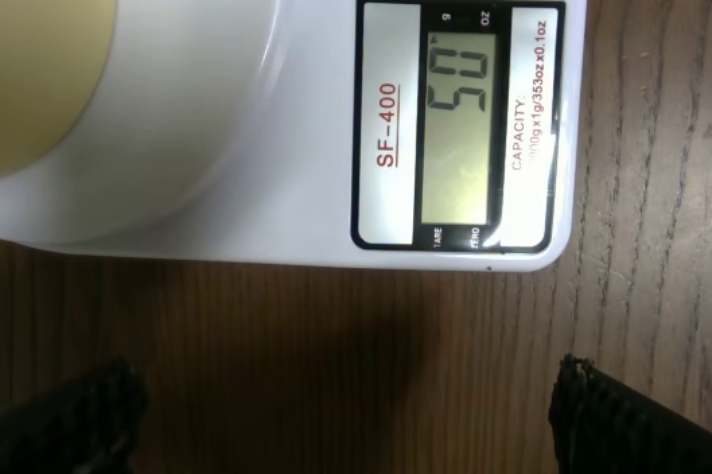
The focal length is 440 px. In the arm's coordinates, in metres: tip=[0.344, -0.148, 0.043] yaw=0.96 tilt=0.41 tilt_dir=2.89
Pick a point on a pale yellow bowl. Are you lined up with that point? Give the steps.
Pale yellow bowl: pixel (12, 84)
Going straight down, the gripper lands at: (372, 323)
Gap right in the image ≈ -0.060 m
Gap up in the image ≈ 0.061 m
Image right, in the arm's axes = (cos(yaw), sin(yaw)) = (cos(0.96), sin(0.96)) = (0.574, 0.819)
Image up, in the arm's axes = (-sin(yaw), cos(yaw)) = (-0.819, 0.574)
Move = gap right · image right + gap up · image up = -0.060 · (0.574, 0.819) + 0.061 · (-0.819, 0.574) = (-0.084, -0.014) m
Target = tip + move = (0.344, -0.148) + (-0.084, -0.014) = (0.260, -0.162) m
Length of the move = √((-0.084)² + (-0.014)²) = 0.085 m
Lined up (within 0.02 m)? 0.085 ≥ 0.02, so no
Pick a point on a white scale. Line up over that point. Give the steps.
White scale: pixel (335, 127)
Going straight down, the gripper lands at: (372, 323)
Gap right in the image ≈ -0.009 m
Gap up in the image ≈ 0.061 m
Image right, in the arm's axes = (cos(yaw), sin(yaw)) = (cos(0.96), sin(0.96)) = (0.574, 0.819)
Image up, in the arm's axes = (-sin(yaw), cos(yaw)) = (-0.819, 0.574)
Move = gap right · image right + gap up · image up = -0.009 · (0.574, 0.819) + 0.061 · (-0.819, 0.574) = (-0.055, 0.028) m
Target = tip + move = (0.344, -0.148) + (-0.055, 0.028) = (0.289, -0.120) m
Length of the move = √((-0.055)² + 0.028²) = 0.062 m
Lined up before moving (within 0.02 m)? 0.062 ≥ 0.02, so no
